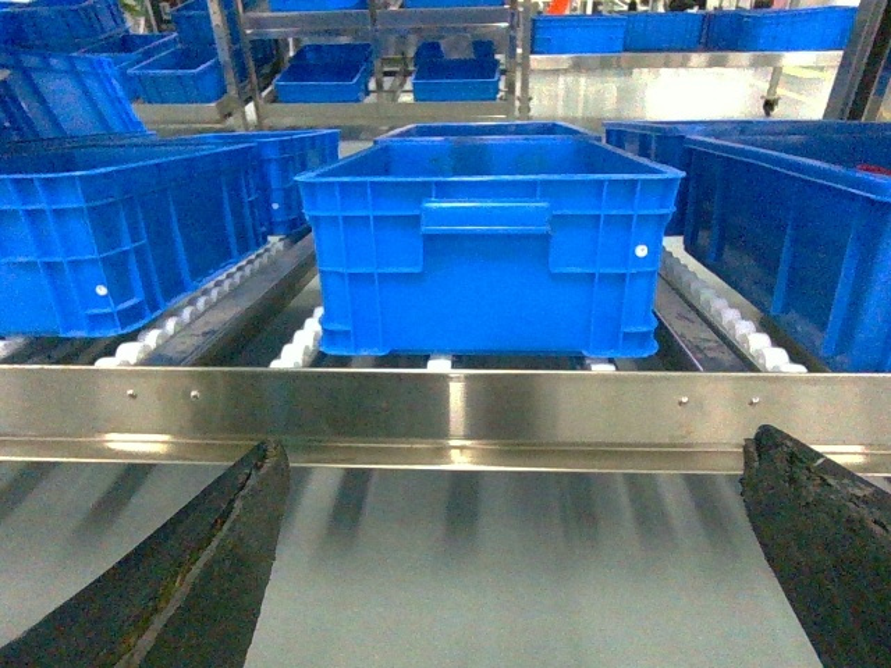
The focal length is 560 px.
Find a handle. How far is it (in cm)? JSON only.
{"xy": [490, 216], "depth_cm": 45.0}
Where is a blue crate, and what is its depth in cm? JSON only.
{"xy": [518, 244], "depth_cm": 47.3}
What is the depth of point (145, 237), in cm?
59.5
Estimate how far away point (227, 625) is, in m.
0.080
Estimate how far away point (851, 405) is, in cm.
46.2
